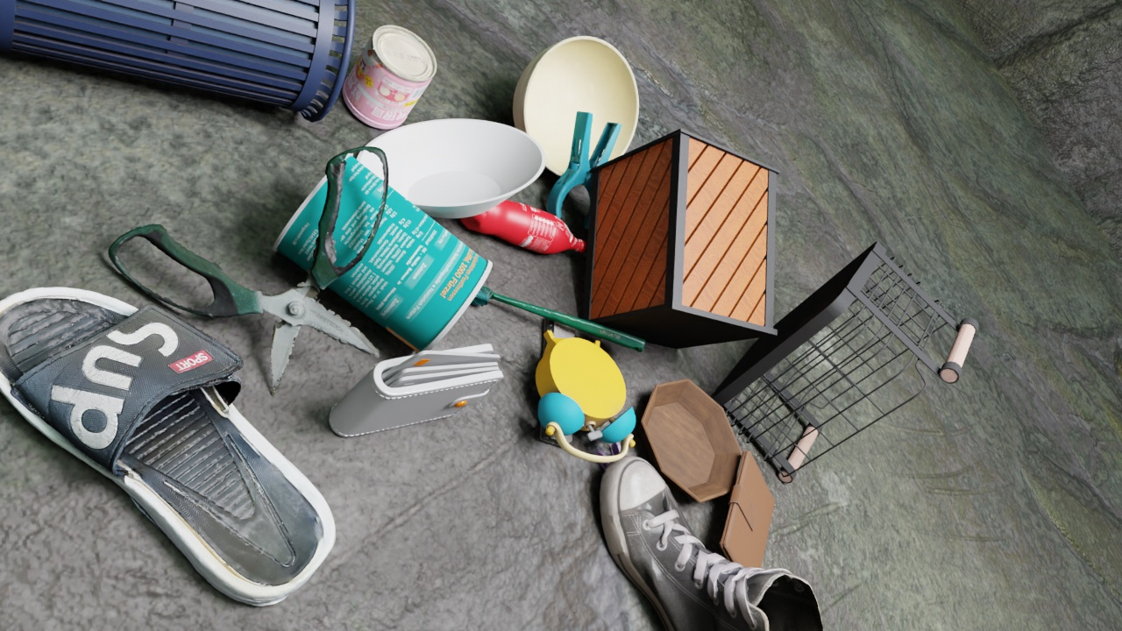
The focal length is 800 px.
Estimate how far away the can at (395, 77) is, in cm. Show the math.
Edge pixels: (416, 34), (363, 122)
Real span parallel to the image plane ≈ 9.9 cm
Apparent span = sqrt((416 - 363)^2 + (122 - 34)^2) = 103 px
Distance from the camera = focal length * real span / apparent span = 800 * 9.9 / 103 = 76.9 cm
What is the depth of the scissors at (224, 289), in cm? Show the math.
Edge pixels: (109, 260), (386, 158)
Real span parallel to the image plane ≈ 21.5 cm
Apparent span = sqrt((386 - 109)^2 + (260 - 158)^2) = 295 px
Distance from the camera = focal length * real span / apparent span = 800 * 21.5 / 295 = 58.3 cm
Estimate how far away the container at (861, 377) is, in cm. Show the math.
Edge pixels: (780, 481), (974, 319)
Real span parallel to the image plane ≈ 27.0 cm
Apparent span = sqrt((974 - 780)^2 + (481 - 319)^2) = 253 px
Distance from the camera = focal length * real span / apparent span = 800 * 27.0 / 253 = 85.4 cm
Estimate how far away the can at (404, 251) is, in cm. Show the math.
Edge pixels: (308, 195), (465, 311)
Real span parallel to the image plane ≈ 15.9 cm
Apparent span = sqrt((465 - 308)^2 + (311 - 195)^2) = 195 px
Distance from the camera = focal length * real span / apparent span = 800 * 15.9 / 195 = 65.2 cm
